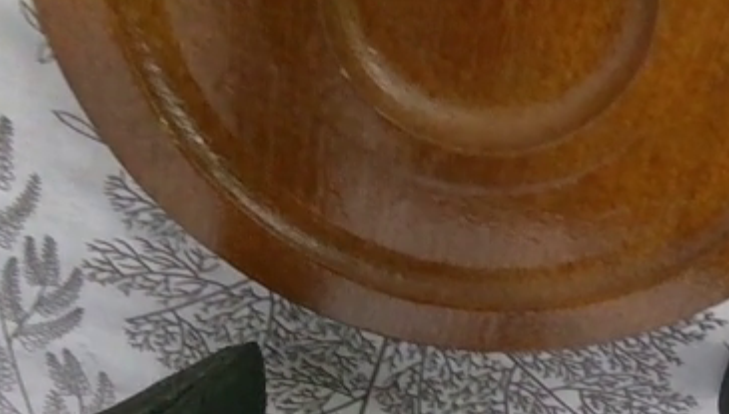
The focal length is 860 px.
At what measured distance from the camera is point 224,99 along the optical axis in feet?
0.390

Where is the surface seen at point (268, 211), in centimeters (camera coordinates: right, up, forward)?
(-1.3, -0.1, 12.8)

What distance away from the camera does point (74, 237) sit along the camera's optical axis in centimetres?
15.1

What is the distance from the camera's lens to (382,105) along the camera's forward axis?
0.116 m

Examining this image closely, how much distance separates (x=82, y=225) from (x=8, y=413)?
0.057 metres

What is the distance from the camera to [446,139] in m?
0.118

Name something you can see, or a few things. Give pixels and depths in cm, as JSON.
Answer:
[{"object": "sixth coaster", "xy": [488, 43], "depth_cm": 11.0}]

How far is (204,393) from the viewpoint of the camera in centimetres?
12.6

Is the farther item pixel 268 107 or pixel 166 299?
pixel 166 299

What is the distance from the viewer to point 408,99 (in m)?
0.116

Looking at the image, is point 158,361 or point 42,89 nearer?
point 42,89

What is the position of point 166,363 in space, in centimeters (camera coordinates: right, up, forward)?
(-3.6, -2.9, 16.5)

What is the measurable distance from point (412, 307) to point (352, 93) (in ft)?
0.112

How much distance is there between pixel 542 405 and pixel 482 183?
55 mm

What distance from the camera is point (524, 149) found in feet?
0.380

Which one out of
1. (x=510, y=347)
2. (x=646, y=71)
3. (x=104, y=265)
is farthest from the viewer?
(x=104, y=265)

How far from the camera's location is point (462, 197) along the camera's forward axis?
12.1 cm

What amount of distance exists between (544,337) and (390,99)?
44 millimetres
